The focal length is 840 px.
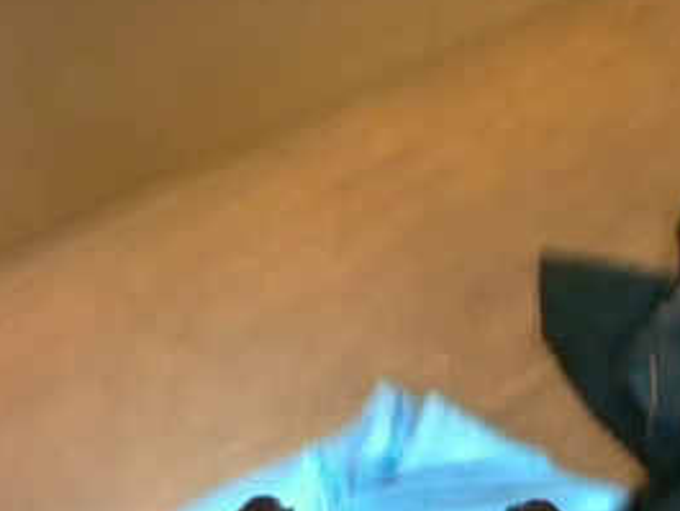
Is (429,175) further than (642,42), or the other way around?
(642,42)

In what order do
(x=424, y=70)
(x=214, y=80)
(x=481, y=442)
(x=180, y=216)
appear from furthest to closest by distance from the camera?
(x=424, y=70) > (x=180, y=216) > (x=214, y=80) > (x=481, y=442)

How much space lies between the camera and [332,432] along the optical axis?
0.351m

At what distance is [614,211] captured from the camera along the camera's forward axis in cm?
39.3

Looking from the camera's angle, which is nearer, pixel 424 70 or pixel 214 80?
pixel 214 80

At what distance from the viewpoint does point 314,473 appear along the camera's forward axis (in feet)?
1.047

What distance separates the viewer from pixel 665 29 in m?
0.440

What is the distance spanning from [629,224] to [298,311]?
6.40 inches

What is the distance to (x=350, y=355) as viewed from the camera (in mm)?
365

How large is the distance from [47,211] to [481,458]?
216mm

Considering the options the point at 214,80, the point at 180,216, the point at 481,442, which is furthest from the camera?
the point at 180,216

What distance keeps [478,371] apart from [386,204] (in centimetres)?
9.1

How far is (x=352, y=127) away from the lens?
41.4 cm

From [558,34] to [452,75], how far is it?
0.213ft

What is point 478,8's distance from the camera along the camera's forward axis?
0.409 m

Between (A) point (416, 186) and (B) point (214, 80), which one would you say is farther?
(A) point (416, 186)

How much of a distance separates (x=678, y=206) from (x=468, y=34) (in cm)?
13.7

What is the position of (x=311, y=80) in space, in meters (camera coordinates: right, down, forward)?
(-0.012, -0.082, 0.391)

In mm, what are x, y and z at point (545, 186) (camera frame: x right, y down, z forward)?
(101, -34, 400)

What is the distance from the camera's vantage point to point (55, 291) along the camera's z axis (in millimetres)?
379

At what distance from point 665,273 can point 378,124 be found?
0.155 meters

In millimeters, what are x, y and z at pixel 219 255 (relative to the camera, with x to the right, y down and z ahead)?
(-54, 0, 386)

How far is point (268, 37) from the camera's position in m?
0.350
